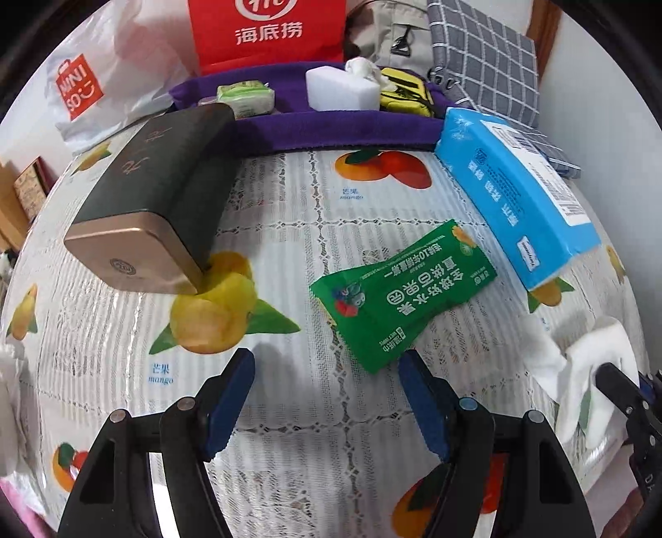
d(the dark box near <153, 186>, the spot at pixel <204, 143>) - 4.2 centimeters
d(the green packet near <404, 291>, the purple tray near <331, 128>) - 14.4 centimeters
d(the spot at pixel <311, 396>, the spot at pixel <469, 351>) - 9.2 centimeters
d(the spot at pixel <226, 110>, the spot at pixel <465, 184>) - 19.8 centimeters
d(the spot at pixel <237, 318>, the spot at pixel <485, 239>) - 18.3 centimeters
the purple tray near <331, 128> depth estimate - 17.9 centimeters
